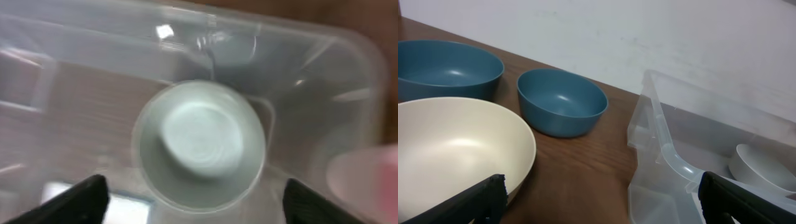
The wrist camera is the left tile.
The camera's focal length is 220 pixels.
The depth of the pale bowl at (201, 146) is 242 mm.
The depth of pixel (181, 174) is 232 mm.
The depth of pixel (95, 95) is 262 mm.
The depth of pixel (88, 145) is 254 mm.
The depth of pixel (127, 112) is 259 mm.
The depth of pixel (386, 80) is 264 mm.
